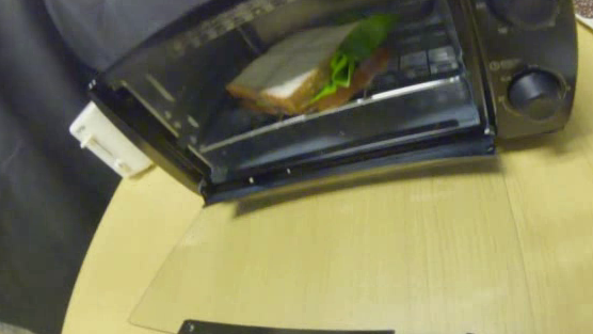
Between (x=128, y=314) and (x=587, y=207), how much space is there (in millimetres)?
479

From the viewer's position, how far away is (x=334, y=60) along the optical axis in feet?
0.786

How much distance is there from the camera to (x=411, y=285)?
208 millimetres

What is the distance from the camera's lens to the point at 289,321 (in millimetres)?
240

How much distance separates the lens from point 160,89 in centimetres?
29.6

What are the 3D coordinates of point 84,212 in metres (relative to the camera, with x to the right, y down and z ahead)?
(-0.537, 0.105, 0.749)

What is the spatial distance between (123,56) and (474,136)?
0.262m

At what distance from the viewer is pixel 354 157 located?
0.266 meters

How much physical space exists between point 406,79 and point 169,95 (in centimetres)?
20.7

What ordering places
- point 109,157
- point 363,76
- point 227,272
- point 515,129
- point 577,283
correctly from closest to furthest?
point 577,283, point 515,129, point 363,76, point 227,272, point 109,157

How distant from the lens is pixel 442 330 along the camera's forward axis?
0.580 ft

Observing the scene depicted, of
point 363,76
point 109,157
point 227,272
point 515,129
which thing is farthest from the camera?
point 109,157

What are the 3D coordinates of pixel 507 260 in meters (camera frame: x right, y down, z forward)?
(0.130, 0.066, 0.182)

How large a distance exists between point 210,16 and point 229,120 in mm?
157

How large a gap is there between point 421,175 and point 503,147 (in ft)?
0.233

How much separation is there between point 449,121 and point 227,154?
0.196 m

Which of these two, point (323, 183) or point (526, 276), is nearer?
point (526, 276)

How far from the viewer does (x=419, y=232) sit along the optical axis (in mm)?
230

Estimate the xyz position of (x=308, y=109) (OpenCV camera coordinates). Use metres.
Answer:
(0.008, -0.047, 0.249)

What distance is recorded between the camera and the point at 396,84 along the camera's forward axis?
9.37 inches

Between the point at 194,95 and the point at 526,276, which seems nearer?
the point at 526,276

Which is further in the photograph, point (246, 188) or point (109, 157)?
point (109, 157)

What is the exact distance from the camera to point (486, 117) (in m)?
0.204
